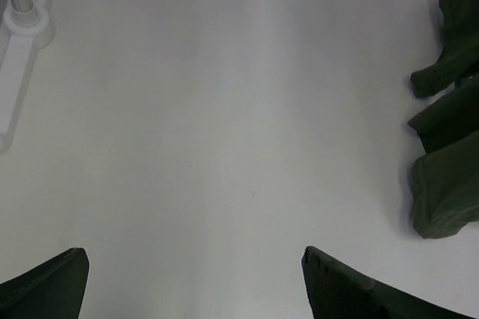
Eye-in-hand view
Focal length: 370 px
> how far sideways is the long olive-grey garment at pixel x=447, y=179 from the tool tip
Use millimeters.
Just about 286 mm right.
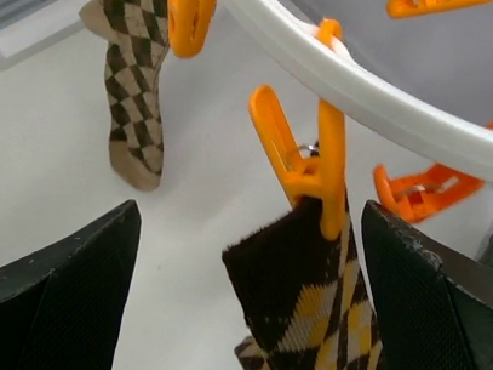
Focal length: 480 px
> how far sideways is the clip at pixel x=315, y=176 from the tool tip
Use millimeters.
Just about 21 mm right.
